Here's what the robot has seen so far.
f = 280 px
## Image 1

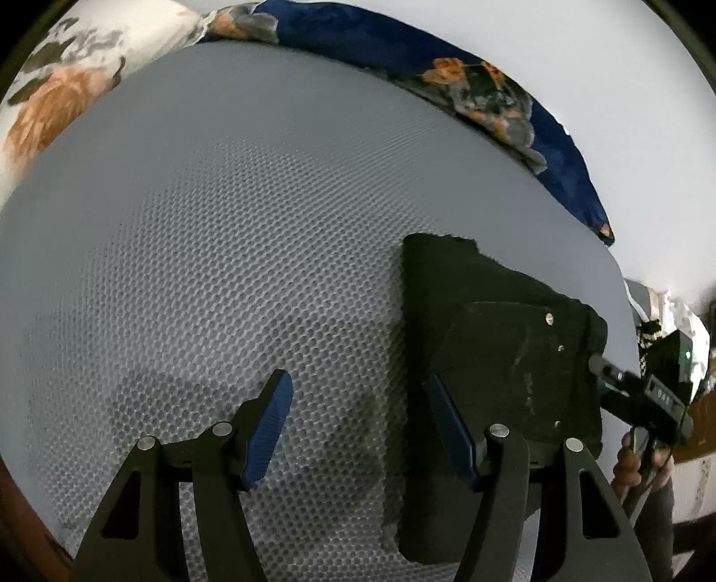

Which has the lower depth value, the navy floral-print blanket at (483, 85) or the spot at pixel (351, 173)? The spot at pixel (351, 173).
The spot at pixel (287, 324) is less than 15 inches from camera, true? Yes.
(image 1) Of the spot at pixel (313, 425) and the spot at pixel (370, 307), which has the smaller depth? The spot at pixel (313, 425).
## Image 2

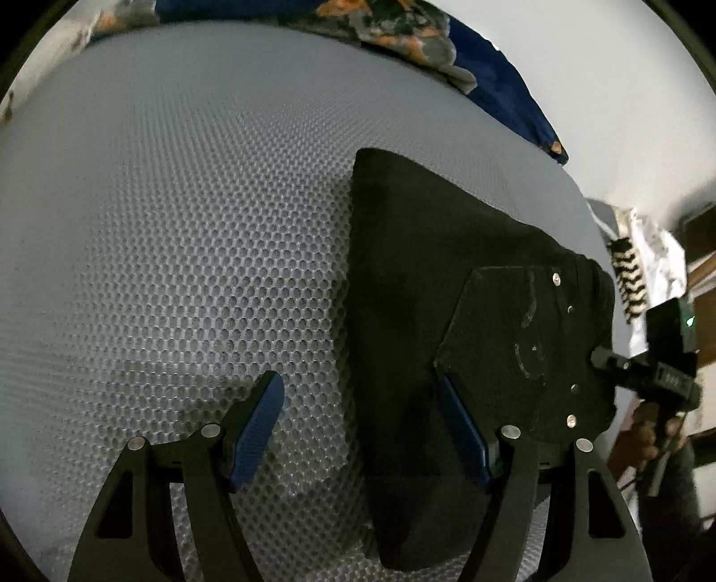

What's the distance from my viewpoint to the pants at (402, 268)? 5.2 inches.
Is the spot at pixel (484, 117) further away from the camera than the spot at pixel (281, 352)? Yes.
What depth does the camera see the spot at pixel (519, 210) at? 10.8 inches.
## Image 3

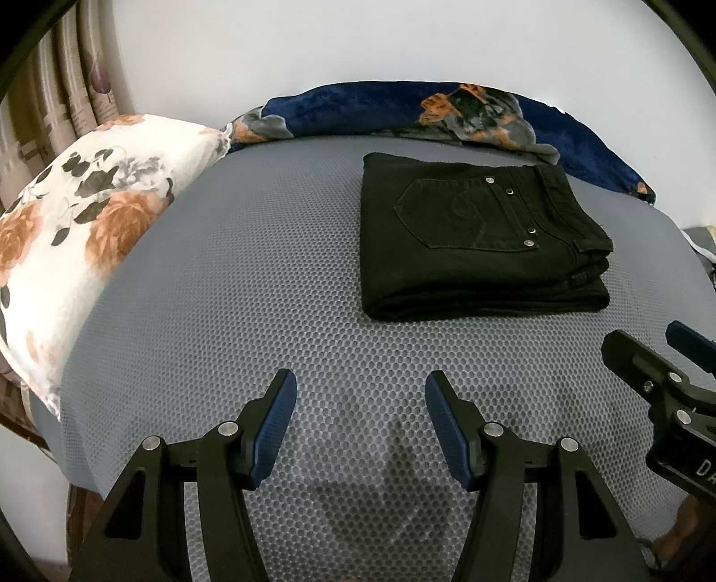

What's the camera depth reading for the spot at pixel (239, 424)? 3.0 inches.
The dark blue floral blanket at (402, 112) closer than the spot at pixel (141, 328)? No.
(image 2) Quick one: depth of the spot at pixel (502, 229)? 6.0 inches.
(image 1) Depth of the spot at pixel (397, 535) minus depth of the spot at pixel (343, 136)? -4.4 inches.
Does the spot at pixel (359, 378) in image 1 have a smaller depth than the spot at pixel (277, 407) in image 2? No.
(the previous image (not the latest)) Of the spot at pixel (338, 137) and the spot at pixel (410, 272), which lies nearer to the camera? The spot at pixel (410, 272).
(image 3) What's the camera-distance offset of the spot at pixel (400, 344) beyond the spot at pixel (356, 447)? 1.7 inches.
